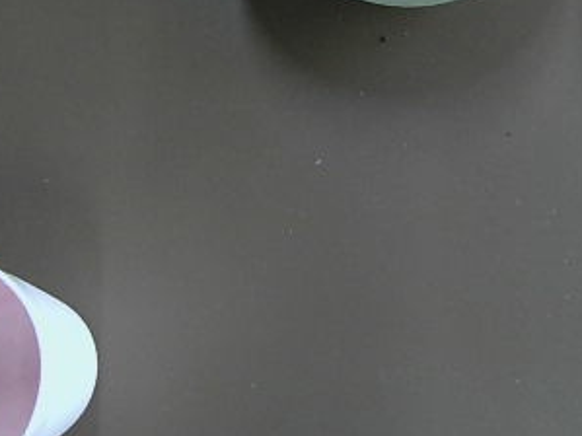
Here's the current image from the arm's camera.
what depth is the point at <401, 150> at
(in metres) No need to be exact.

0.36 metres, roughly.

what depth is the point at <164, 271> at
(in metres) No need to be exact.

0.37 metres, roughly.

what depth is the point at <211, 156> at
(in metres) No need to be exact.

0.37 metres, roughly.

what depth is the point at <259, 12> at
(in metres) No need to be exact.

0.38 metres, roughly.

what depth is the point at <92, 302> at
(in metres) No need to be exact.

0.37 metres, roughly.

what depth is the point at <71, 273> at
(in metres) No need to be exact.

0.37 metres, roughly.

